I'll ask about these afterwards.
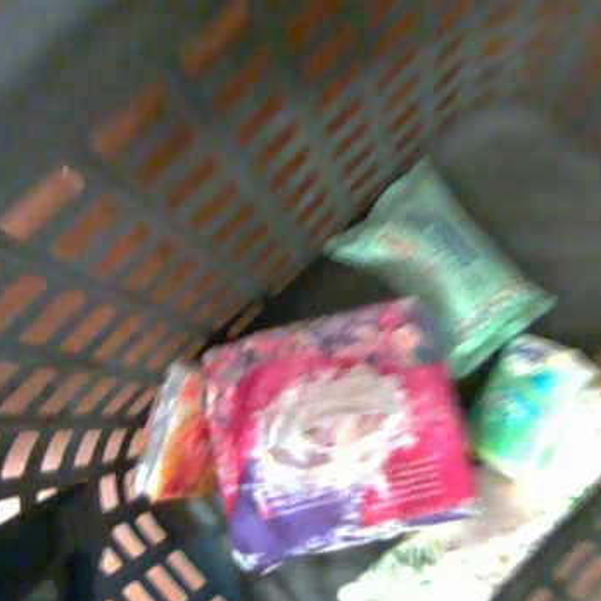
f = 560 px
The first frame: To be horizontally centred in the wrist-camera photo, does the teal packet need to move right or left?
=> left
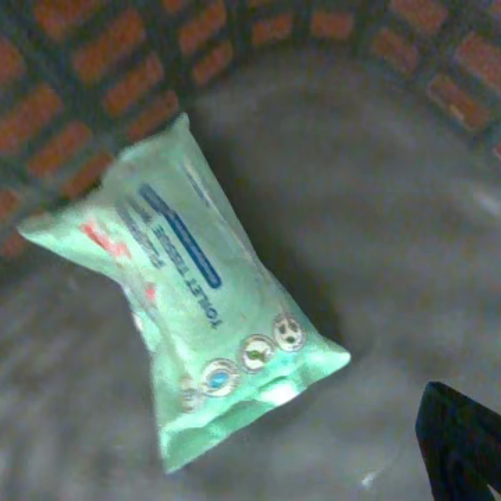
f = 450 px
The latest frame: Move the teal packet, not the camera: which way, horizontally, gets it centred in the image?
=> right
